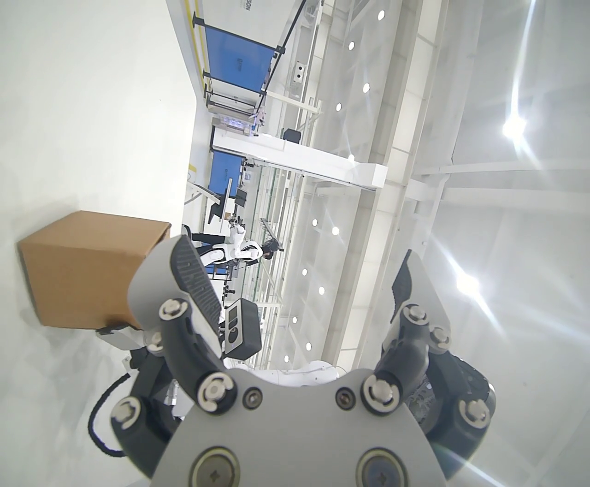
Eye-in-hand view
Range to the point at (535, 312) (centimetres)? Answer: Estimated at 284.1 centimetres.
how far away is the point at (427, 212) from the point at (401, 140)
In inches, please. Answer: Best guess: 64.3 inches.
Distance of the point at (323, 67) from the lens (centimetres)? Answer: Approximately 559.7 centimetres.
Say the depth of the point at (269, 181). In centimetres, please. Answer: That's 645.0 centimetres.
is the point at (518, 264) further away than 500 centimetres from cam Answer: No.
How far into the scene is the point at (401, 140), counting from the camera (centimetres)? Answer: Approximately 461.6 centimetres.
